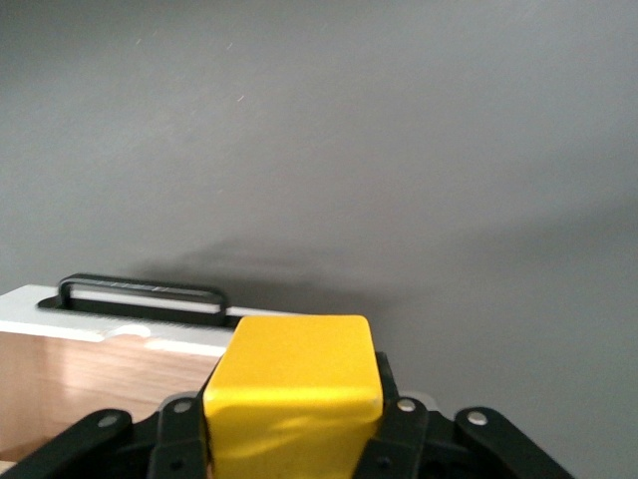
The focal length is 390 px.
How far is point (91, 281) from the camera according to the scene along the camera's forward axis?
0.40m

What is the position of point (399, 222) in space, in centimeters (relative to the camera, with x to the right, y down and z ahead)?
(9.4, -2.3, 46.7)

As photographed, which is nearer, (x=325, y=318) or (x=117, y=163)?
(x=325, y=318)

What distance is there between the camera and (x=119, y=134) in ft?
1.53

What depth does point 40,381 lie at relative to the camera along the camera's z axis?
1.438ft

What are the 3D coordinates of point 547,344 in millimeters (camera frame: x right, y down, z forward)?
(292, 134, 494)

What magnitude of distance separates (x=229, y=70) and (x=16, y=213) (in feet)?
1.13

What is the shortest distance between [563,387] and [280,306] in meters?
0.39

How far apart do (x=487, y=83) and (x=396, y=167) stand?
0.13 metres

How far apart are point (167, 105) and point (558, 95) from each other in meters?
0.44

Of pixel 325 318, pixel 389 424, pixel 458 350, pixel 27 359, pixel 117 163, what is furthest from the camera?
pixel 458 350

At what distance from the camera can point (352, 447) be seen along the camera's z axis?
11.1 cm

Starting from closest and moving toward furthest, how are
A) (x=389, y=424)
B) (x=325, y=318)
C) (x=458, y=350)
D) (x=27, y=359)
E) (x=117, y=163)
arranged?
(x=389, y=424)
(x=325, y=318)
(x=27, y=359)
(x=117, y=163)
(x=458, y=350)

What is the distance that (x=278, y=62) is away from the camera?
42.8 cm

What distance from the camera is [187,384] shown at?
42.1 centimetres

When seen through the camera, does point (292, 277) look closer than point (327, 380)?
No

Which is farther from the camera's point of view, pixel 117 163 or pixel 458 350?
pixel 458 350

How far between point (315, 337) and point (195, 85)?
0.40 m

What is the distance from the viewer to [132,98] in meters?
0.45

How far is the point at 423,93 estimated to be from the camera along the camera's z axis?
424mm

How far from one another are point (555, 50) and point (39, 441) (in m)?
0.73

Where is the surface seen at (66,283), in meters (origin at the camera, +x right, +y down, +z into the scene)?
(-0.262, 0.044, 0.393)

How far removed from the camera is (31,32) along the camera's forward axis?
17.37 inches
